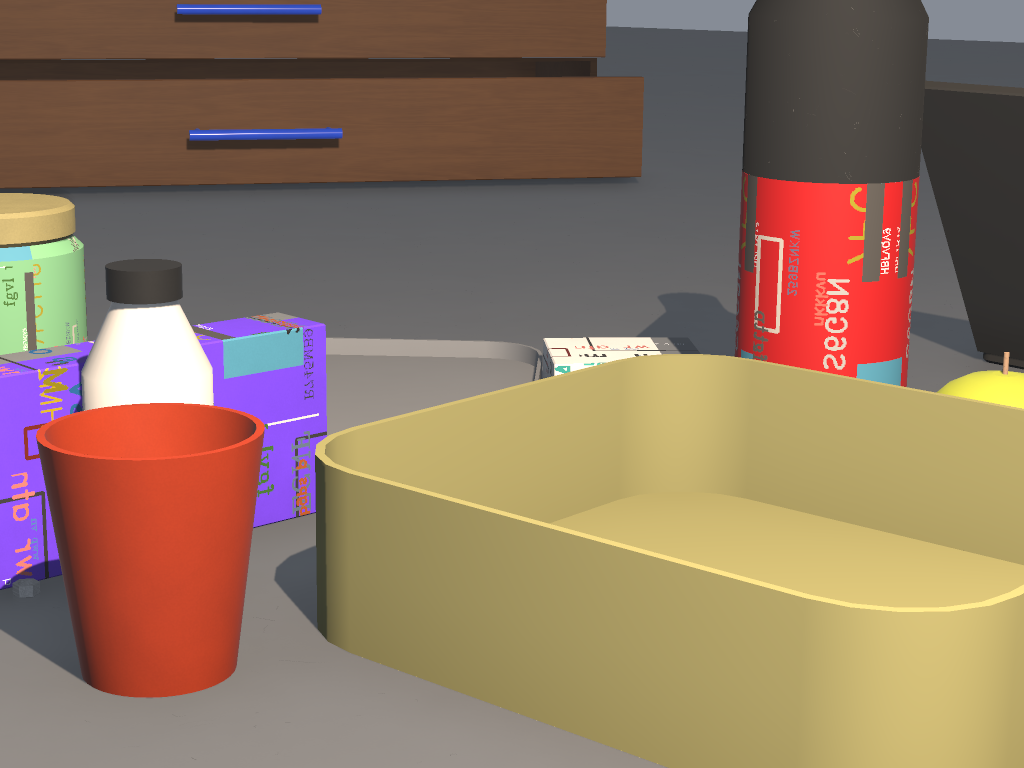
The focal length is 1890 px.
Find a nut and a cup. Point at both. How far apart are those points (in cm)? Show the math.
Nut: pixel (26, 588), depth ≈ 78.0 cm
Cup: pixel (154, 539), depth ≈ 65.9 cm
Gap across the image ≈ 8.2 cm
Depth gap = 78.0 − 65.9 = 12.1 cm
Total distance = √(gap across the image² + depth gap²) = √(8.2² + 12.1²) = 14.6 cm
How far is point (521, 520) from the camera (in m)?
0.654
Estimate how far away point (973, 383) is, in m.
0.866
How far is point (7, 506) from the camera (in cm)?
78.4
